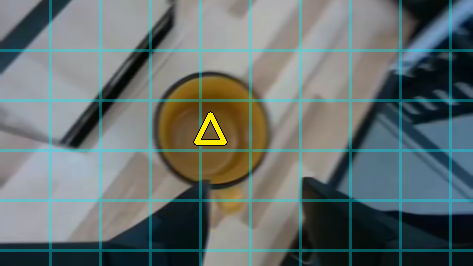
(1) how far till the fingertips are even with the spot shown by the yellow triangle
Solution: 8.9 inches
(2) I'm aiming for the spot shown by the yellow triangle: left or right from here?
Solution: left
